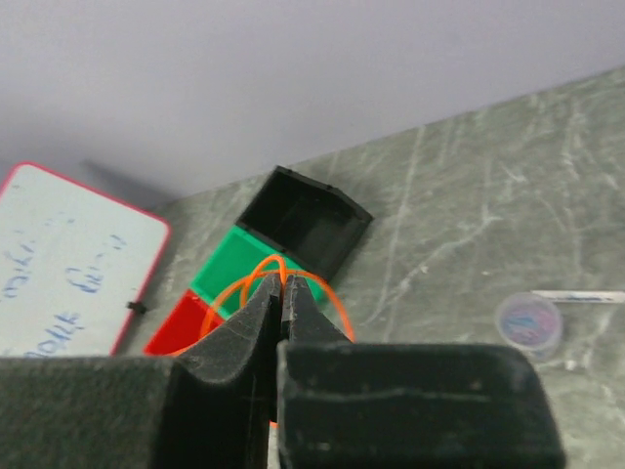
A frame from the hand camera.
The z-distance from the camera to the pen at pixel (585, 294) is 45.8cm.
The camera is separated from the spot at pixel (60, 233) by 75.7cm.
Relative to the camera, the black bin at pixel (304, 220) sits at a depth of 71.6cm.
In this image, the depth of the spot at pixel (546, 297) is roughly 47.7cm.
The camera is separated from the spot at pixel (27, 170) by 75.5cm.
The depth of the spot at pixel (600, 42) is 54.5cm.
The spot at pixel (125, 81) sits 66.8cm from the camera.
